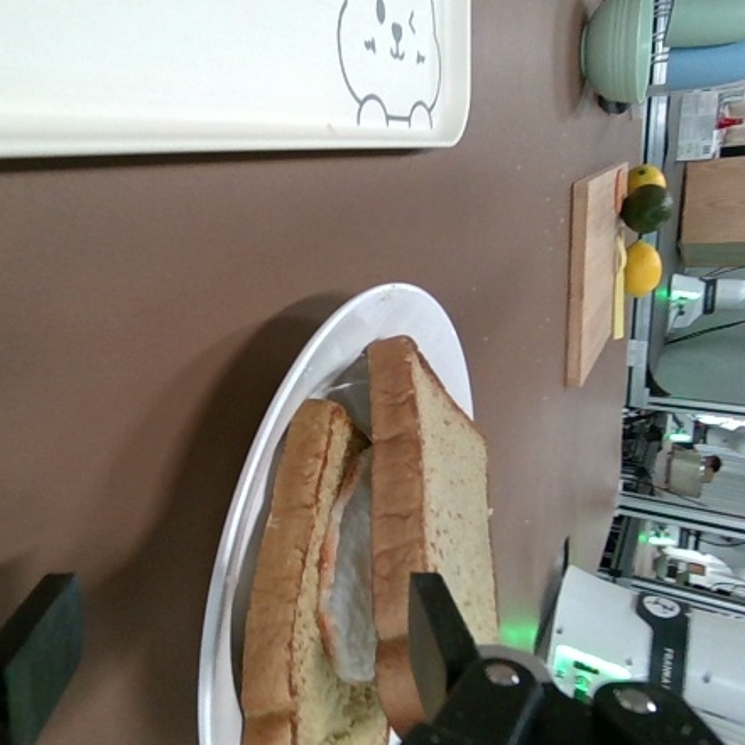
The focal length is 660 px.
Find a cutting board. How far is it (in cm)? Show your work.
Position in the image: (597, 195)
Edge pixels: (580, 385), (601, 171)
Span in the image = √((601 - 580)² + (385 - 171)²) = 215 px
Actual span ≈ 25.7 cm
Distance = focal length × actual span / span in the image = 660 × 25.7 / 215 = 78.9 cm
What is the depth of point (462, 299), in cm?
41.9
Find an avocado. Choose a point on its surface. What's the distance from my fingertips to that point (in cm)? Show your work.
Where the fingertips would meet: pixel (244, 594), depth ≈ 16.4 cm
Avocado: pixel (649, 205), depth ≈ 92.7 cm
Forward = object depth - fingertip depth = 92.7 - 16.4 = 76.3 cm
Right of the fingertips ≈ 52.9 cm
Down from the fingertips ≈ -26.5 cm
Total distance = √(forward² + right² + down²) = √(76.3² + 52.9² + (-26.5)²) = 96.6 cm
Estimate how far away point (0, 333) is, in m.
0.15
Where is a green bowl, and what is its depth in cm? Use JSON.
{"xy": [615, 39], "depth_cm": 66.5}
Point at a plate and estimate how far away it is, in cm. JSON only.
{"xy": [331, 369], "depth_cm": 24.7}
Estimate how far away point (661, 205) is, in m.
0.92
